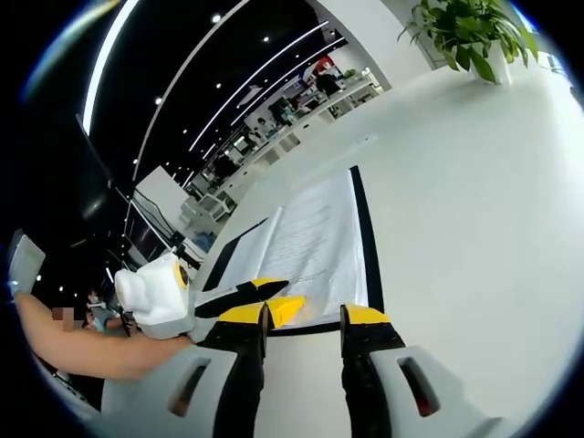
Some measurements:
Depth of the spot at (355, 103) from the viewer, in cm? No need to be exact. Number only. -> 357
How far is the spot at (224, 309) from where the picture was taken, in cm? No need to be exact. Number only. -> 20
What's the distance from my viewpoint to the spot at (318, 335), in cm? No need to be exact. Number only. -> 17
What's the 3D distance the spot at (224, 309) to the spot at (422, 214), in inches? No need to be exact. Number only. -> 10
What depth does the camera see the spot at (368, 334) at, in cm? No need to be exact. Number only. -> 7
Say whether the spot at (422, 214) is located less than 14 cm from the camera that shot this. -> no
